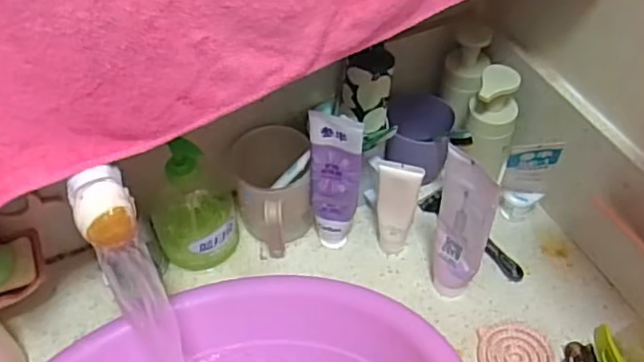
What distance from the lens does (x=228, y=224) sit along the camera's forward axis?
66.1cm

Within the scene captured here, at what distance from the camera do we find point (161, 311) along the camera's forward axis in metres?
0.486

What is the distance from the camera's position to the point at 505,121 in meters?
0.672

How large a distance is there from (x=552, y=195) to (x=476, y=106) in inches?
5.68

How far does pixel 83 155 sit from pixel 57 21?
12.3cm

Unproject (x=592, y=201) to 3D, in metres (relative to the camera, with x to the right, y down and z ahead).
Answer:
(0.280, 0.021, 0.649)

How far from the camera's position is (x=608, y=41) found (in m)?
0.594

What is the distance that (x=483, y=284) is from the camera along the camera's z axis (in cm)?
67.4

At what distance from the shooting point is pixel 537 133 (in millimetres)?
694

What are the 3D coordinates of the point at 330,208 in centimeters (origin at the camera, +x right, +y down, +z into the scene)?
(0.9, 2.9, 66.0)

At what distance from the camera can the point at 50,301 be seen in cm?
67.1

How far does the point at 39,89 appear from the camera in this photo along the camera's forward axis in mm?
410

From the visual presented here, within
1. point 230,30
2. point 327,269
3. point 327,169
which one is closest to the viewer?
point 230,30

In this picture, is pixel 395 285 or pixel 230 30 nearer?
pixel 230 30

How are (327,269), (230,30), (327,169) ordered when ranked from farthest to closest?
1. (327,269)
2. (327,169)
3. (230,30)

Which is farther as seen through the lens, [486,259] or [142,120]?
[486,259]

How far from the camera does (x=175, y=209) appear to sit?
65.7 centimetres

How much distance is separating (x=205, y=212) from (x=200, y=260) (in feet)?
0.174

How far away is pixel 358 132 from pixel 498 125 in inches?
7.07

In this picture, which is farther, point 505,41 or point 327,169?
point 505,41

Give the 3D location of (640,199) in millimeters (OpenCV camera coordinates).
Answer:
(297, 17, 585)

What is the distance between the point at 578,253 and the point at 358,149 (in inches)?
11.32

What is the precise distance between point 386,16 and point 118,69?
0.198m
